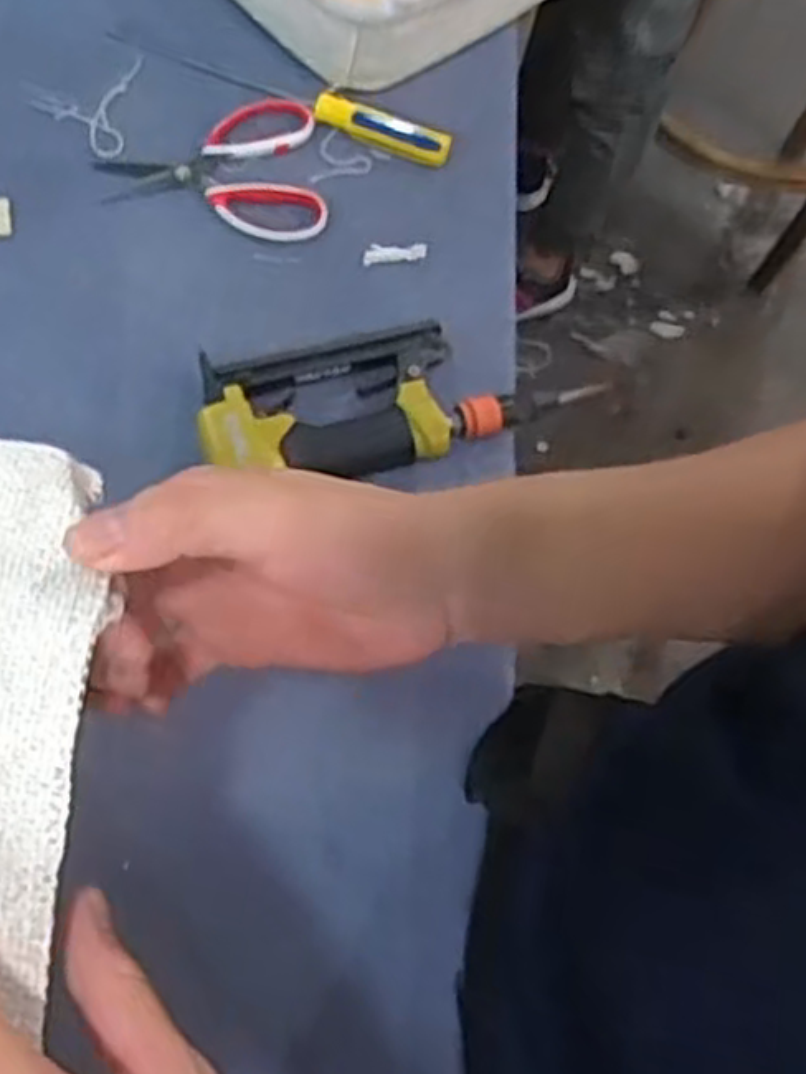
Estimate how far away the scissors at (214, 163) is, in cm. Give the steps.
Opposite edges: (98, 163), (327, 225)
Real size parallel to the image plane ≈ 19.1 cm
Size in pixels = √((327 − 98)² + (225 − 163)²) = 237 px
Focal length ≈ 1120 px
Depth = focal length × real size / size in pixels = 1120 × 19.1 / 237 = 90.3 cm
